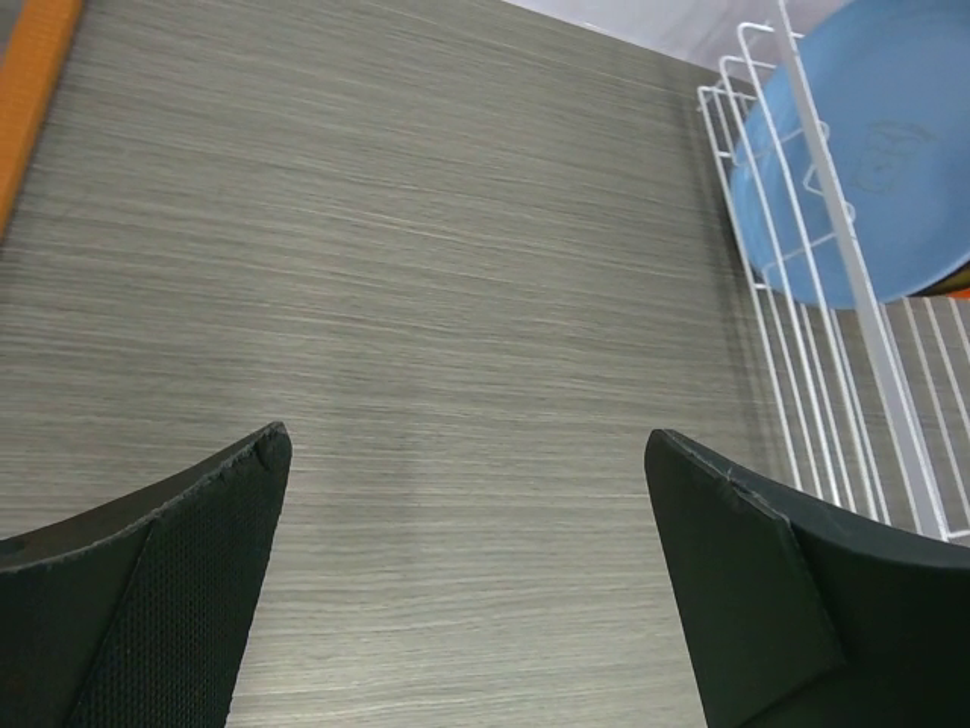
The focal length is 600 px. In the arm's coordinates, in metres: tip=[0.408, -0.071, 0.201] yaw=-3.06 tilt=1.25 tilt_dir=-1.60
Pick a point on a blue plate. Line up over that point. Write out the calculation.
Blue plate: at (887, 61)
Where the gripper would land: (361, 515)
Offset right in the picture ≈ 0.285 m
Offset up in the picture ≈ 0.271 m
Picture right, in the arm's axes = (cos(yaw), sin(yaw)) = (cos(-3.06), sin(-3.06)) = (-0.997, -0.082)
Picture up, in the arm's axes = (-sin(yaw), cos(yaw)) = (0.082, -0.997)
Move = offset right × picture right + offset up × picture up = 0.285 × (-0.997, -0.082) + 0.271 × (0.082, -0.997) = (-0.262, -0.294) m
Goal = tip + move = (0.408, -0.071) + (-0.262, -0.294) = (0.146, -0.365) m
Length of the move = √((-0.262)² + (-0.294)²) = 0.394 m
Lined up already (within 0.02 m)? 0.394 ≥ 0.02, so no
